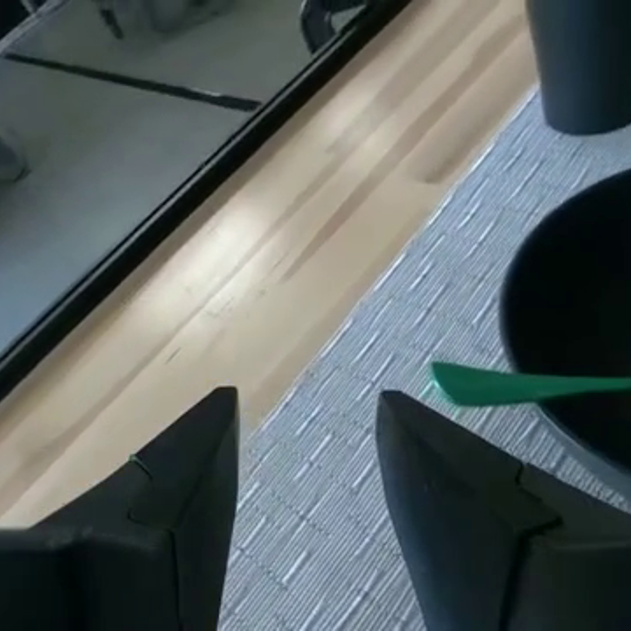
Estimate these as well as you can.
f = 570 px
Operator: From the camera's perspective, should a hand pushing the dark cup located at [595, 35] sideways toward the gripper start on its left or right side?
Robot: Right
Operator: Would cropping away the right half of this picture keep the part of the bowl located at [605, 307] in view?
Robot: No
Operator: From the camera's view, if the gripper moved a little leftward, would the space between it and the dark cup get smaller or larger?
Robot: Larger
